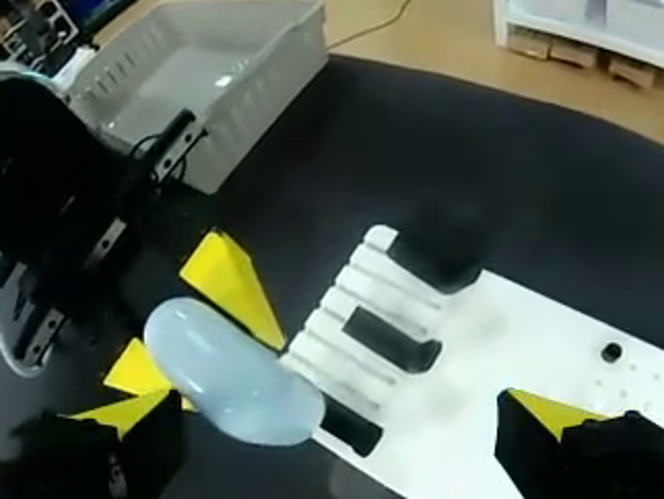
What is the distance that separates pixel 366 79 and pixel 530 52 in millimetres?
1350

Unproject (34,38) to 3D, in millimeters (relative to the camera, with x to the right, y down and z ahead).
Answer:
(-1524, -1051, 1630)

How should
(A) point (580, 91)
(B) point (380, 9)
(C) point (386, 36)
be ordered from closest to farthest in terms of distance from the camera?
(A) point (580, 91) < (C) point (386, 36) < (B) point (380, 9)

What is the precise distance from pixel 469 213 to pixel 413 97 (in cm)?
14.9

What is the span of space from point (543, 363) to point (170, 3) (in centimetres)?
66.3

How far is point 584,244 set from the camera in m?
0.283

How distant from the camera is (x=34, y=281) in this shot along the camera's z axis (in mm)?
160

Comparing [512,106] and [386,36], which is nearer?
[512,106]

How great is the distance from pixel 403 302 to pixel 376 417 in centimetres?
8.1

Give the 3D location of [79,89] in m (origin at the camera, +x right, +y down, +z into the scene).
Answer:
(-0.370, -0.229, 0.527)

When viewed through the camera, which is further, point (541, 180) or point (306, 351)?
point (541, 180)

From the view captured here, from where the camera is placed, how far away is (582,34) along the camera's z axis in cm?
121.8

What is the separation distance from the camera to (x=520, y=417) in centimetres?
9.0

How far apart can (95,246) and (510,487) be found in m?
0.256

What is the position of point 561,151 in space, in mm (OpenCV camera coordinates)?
(194, -83, 327)

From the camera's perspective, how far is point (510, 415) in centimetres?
9.5

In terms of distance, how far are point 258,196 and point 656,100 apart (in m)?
1.527

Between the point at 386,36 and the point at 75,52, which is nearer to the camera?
the point at 386,36

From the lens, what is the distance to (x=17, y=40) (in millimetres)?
1809

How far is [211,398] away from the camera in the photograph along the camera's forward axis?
0.102 metres

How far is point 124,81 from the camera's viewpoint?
57.7 centimetres

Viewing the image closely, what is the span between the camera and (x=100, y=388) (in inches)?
13.38

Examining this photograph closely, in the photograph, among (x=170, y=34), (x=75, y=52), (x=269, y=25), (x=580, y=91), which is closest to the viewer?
(x=269, y=25)
